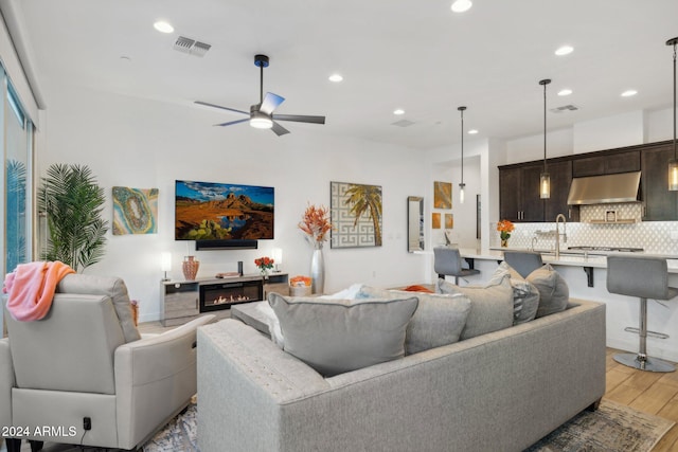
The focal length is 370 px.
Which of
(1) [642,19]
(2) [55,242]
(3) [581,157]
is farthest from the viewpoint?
(3) [581,157]

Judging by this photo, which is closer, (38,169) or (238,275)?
(38,169)

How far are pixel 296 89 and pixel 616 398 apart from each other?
4277mm

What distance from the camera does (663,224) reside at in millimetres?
5273

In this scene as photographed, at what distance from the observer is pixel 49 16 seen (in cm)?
296

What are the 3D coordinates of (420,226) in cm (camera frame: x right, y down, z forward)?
(174, 0, 788)

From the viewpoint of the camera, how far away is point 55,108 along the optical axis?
170 inches

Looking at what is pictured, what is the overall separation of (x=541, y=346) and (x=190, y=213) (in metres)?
4.48

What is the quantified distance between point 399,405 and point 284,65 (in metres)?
3.48

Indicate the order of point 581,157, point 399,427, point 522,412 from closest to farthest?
point 399,427
point 522,412
point 581,157

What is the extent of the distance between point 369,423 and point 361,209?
5818 millimetres

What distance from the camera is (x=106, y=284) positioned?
187 centimetres

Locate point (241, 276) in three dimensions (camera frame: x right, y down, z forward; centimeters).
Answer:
(-140, 73, 526)

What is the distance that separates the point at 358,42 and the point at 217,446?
128 inches

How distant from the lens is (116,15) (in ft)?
9.63

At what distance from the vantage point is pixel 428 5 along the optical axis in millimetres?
2809

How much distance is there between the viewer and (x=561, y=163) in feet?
19.9

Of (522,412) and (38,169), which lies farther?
(38,169)

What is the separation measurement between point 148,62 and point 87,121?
140 cm

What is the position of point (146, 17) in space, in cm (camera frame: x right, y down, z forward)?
(-155, -168, 296)

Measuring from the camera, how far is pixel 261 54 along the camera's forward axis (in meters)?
3.57

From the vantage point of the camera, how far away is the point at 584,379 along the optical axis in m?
2.25

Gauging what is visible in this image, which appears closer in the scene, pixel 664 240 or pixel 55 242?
pixel 55 242
